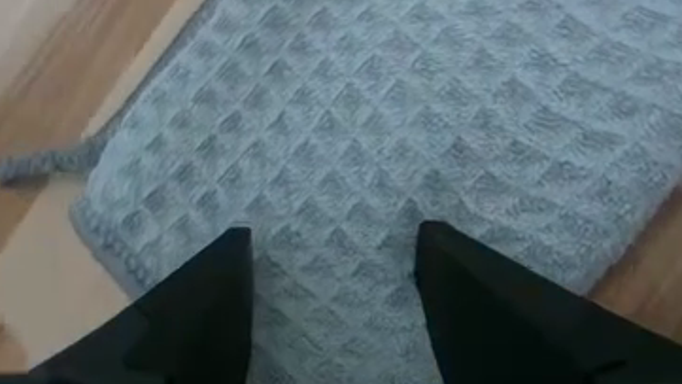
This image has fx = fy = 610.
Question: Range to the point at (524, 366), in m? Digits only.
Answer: 0.073

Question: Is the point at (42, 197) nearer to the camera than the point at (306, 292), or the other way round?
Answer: point at (306, 292)

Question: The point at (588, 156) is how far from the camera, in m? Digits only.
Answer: 0.106

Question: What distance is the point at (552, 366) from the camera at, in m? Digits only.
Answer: 0.067

